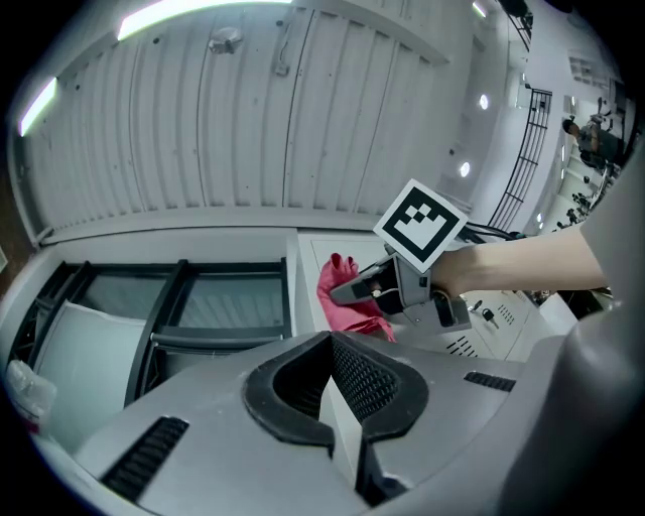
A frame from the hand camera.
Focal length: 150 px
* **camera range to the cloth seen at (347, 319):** 20.1 cm
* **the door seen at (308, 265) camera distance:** 30.4 cm
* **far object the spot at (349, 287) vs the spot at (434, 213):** The spot at (349, 287)
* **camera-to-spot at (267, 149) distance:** 102.9 cm
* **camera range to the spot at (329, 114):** 94.9 cm
